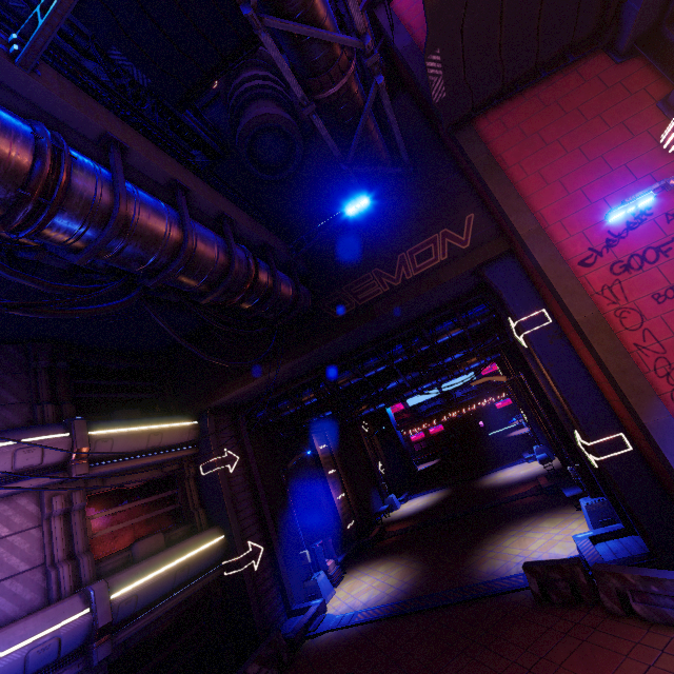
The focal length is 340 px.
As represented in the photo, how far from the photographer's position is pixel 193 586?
11.7m

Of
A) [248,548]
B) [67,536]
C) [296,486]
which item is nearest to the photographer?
[67,536]

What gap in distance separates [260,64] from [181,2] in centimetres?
588

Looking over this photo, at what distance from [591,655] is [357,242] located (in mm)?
12615

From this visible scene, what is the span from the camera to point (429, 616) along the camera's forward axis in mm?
10547

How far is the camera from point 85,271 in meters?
9.03

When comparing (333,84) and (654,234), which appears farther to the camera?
(333,84)

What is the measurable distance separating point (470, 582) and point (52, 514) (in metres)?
13.3

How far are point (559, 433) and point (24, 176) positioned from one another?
20.8 meters

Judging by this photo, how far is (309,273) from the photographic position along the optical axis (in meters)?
13.5

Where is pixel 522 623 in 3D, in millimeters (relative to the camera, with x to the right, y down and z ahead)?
(4749, 7331, 8609)

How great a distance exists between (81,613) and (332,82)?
15136mm

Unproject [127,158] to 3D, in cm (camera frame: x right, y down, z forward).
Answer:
(-422, -361, 681)

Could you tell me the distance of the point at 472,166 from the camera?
31.5 feet

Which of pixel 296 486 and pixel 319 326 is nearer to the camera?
pixel 319 326

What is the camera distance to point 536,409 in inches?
680

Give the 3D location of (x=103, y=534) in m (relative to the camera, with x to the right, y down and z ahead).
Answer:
(-7.55, 6.39, 10.91)

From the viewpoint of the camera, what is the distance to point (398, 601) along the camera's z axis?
12023 millimetres

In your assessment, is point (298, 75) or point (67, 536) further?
point (67, 536)

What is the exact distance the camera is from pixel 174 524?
1308cm

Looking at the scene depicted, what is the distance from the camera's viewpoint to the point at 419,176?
40.7ft

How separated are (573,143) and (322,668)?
639 inches

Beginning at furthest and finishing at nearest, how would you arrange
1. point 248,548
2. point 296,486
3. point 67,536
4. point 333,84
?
point 296,486 > point 248,548 > point 67,536 > point 333,84
